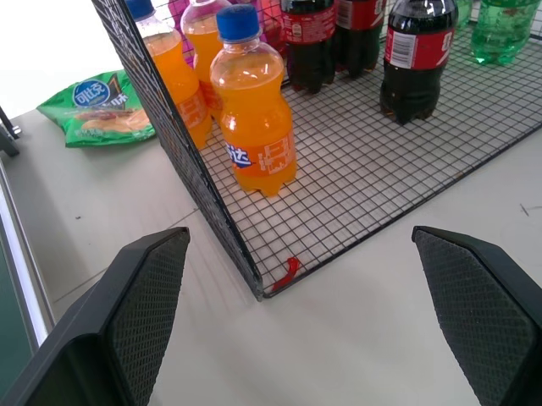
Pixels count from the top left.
<question>Let me know whether pixel x=384, y=118 is farther from the camera than 55 cm. (Y/N)</question>
<answer>N</answer>
<question>Calculate the distance from pixel x=343, y=101 to pixel x=295, y=165. In centimeters, please. Reply in plain English.</question>
<answer>It's about 14.1 cm.</answer>
<question>what is distance of pixel x=468, y=375 to the camera
In centimeters, please. Reply in plain English.</question>
<answer>It's about 7.6 cm away.</answer>
<question>Is the camera closer to pixel x=343, y=101 than to pixel x=22, y=310? (Y/N)</question>
<answer>N</answer>
<question>Work out which of pixel x=295, y=165 and pixel x=291, y=81 is closer to the camera. Reply in plain English.</question>
<answer>Pixel x=295, y=165, it seems.</answer>
